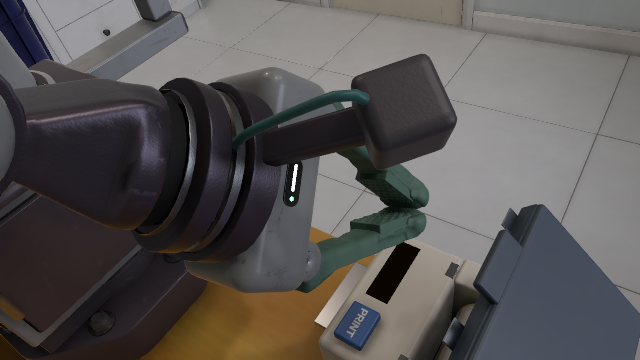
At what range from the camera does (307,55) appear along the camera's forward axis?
91.20 inches

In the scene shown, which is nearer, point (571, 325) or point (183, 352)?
point (571, 325)

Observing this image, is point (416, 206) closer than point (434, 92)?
No

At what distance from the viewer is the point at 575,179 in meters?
1.490

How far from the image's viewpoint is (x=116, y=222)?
140 mm

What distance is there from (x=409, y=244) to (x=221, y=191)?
0.907ft

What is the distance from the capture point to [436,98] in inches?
4.85

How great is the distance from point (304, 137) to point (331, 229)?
136.4 cm

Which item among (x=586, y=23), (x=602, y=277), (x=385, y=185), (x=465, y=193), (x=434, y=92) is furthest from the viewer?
(x=586, y=23)

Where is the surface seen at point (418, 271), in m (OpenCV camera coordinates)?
(0.081, 0.075, 0.376)

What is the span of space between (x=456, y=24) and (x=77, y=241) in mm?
2247

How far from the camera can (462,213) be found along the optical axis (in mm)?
1463

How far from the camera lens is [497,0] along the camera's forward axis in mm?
2087

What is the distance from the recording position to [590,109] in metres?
1.714

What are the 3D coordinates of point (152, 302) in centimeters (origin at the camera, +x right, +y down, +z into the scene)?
(-16.3, 11.9, 44.5)

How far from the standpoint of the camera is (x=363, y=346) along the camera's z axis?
33.6cm

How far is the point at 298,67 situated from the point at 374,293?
1.993m

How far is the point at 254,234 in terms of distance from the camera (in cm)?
16.1

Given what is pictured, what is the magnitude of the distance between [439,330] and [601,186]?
1.345 m

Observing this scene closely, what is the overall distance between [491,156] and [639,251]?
529 millimetres

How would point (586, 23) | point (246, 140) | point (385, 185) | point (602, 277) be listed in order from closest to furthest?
point (246, 140)
point (385, 185)
point (602, 277)
point (586, 23)

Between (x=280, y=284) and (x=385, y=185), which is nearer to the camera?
(x=280, y=284)

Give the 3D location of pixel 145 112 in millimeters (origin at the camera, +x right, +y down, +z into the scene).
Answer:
(-52, -20, 135)
